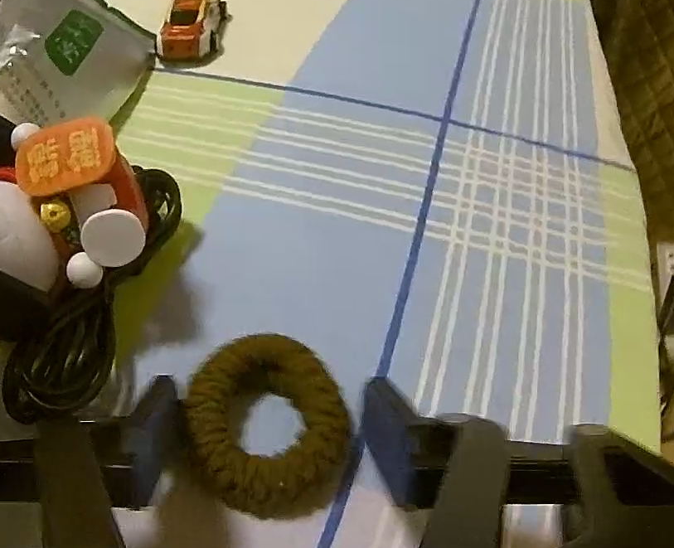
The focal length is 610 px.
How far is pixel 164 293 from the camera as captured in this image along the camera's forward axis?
0.654 ft

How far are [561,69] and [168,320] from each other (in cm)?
25.0

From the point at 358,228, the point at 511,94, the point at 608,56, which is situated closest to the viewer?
the point at 358,228

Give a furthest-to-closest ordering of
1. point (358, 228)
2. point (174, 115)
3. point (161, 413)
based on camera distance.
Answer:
point (174, 115) > point (358, 228) > point (161, 413)

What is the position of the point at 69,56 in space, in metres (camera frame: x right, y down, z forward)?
(-0.108, -0.089, 0.227)

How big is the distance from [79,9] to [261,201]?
0.438ft

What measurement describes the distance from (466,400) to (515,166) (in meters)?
0.117

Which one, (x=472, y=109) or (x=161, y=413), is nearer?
(x=161, y=413)

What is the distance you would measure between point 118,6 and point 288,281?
241 mm

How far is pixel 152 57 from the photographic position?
11.58 inches

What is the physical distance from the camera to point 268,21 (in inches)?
12.87

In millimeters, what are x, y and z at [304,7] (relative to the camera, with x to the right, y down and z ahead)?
(-17, -155, 340)

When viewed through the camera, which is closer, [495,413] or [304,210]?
[495,413]

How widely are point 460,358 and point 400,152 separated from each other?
3.97 inches

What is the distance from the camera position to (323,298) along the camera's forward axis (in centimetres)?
20.3

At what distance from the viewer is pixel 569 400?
0.597 ft

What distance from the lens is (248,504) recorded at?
15.1 centimetres

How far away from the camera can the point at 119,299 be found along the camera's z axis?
0.642 ft

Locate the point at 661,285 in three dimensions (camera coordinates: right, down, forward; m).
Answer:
(0.330, 0.015, 0.571)

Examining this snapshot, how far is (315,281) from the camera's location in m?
0.207

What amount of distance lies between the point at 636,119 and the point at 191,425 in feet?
2.056

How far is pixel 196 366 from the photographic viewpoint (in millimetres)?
181

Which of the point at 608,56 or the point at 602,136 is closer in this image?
the point at 602,136
